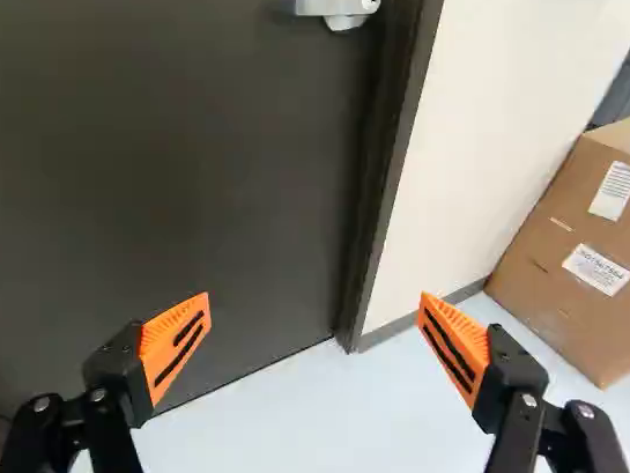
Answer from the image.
Estimate the depth separation of the spot at 405,193 relative to the spot at 429,53.

19.6 centimetres.

Is the camera closer to the spot at 388,342 than to the spot at 445,79?

No.

Depth reading at the spot at 506,198?

86.8 centimetres.

I want to know how far the spot at 318,81 is from the camera.

46.5 centimetres.

